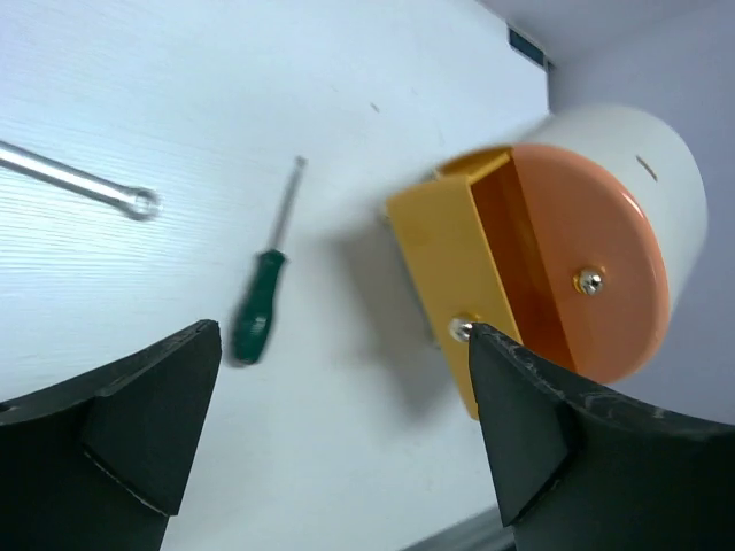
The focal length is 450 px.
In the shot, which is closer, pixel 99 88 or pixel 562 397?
pixel 562 397

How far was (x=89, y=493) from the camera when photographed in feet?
0.259

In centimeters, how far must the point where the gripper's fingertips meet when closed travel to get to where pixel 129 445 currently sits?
7.3

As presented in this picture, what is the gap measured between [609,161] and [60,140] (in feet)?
1.251

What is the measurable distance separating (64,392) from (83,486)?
0.019 metres

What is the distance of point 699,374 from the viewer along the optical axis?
628 millimetres

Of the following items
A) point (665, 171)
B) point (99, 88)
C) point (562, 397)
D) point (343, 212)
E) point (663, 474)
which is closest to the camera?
point (663, 474)

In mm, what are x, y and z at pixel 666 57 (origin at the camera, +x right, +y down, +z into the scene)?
(464, -335, 673)

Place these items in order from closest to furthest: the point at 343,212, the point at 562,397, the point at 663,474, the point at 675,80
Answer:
the point at 663,474 < the point at 562,397 < the point at 343,212 < the point at 675,80

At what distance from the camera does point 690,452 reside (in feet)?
0.160

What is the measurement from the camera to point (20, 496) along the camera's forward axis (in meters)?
0.064

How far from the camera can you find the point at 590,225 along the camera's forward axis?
32.2 cm

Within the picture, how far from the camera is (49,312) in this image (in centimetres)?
29.5

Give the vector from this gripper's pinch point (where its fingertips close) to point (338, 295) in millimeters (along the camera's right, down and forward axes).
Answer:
(-15, -1, 297)

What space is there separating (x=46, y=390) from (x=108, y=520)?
2.8 centimetres

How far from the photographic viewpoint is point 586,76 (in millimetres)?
762

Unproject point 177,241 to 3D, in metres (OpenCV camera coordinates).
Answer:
(-0.141, -0.030, 0.350)

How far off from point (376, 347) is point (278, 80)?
278mm

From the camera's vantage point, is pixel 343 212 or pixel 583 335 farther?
pixel 343 212

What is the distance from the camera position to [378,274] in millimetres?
482

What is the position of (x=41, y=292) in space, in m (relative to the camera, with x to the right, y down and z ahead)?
(-0.208, 0.008, 0.293)

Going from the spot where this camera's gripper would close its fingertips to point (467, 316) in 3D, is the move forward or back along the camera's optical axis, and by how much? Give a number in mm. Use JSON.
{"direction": "forward", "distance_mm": 199}

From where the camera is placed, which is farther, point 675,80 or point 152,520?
point 675,80

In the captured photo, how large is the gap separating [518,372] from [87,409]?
8.6 cm

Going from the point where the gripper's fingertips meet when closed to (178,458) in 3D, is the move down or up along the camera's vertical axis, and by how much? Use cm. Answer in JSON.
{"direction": "down", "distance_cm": 3.0}

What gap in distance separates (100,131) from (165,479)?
0.971ft

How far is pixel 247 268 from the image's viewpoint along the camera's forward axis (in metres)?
0.386
